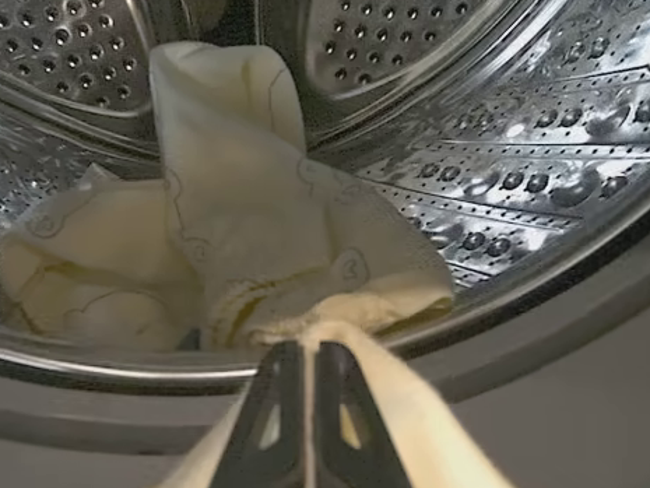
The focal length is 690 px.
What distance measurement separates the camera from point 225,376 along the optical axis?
226 mm

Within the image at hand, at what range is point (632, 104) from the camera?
1.064ft

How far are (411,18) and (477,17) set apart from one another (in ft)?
0.13

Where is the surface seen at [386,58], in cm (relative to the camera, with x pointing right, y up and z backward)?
(3.7, 11.4, -42.8)

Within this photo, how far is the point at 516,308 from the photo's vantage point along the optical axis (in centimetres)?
20.2

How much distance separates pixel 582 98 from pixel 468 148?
0.217 ft

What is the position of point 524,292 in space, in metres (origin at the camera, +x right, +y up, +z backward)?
(0.059, -0.015, -0.203)

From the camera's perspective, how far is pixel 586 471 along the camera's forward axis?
0.514 ft

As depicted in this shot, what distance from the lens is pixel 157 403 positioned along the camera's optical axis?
0.21 meters

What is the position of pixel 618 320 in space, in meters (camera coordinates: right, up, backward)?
(0.073, -0.020, -0.173)

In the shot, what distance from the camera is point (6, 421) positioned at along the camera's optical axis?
7.58 inches

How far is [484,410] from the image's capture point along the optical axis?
0.609ft

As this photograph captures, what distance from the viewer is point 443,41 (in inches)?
16.64

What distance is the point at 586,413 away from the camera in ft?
0.54
